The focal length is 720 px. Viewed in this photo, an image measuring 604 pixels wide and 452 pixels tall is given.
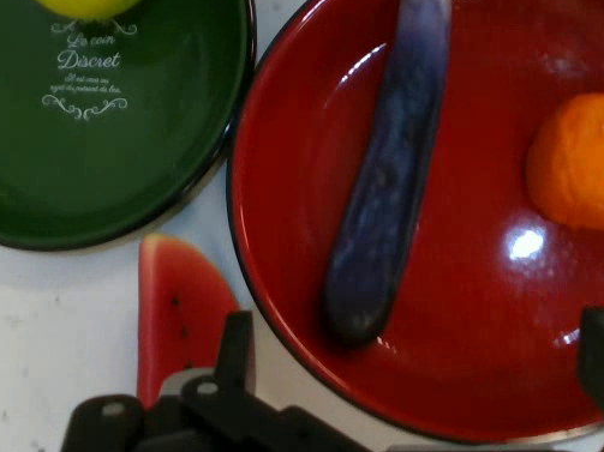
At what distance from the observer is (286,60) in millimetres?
376

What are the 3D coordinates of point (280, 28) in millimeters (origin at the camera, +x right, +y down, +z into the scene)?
(-12, -113, 409)

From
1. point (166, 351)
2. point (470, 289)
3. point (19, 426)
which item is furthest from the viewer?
point (19, 426)

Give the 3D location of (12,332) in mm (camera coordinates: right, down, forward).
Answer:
(-166, 61, 417)

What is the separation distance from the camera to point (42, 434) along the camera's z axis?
0.407 m

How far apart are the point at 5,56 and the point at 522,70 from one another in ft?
0.982

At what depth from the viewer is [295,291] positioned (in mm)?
373

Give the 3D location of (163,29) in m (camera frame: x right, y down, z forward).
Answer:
(-0.081, -0.115, 0.420)

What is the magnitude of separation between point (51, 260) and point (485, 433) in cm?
25.3

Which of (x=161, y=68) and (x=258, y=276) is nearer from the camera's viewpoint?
(x=258, y=276)

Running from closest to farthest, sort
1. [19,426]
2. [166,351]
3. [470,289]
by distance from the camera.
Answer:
[166,351]
[470,289]
[19,426]

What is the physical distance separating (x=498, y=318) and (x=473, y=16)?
158 mm

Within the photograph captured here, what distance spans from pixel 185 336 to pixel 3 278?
0.151m

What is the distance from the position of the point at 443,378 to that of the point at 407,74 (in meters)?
0.149

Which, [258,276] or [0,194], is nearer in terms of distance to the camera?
[258,276]

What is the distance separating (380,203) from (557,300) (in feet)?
0.328

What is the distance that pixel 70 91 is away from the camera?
16.78 inches

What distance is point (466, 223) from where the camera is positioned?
0.374 m

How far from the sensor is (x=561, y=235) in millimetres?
365

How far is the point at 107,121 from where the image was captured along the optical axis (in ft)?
1.377

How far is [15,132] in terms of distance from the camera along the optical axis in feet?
1.403

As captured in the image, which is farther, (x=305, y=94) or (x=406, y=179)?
(x=305, y=94)

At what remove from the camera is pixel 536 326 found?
361 mm
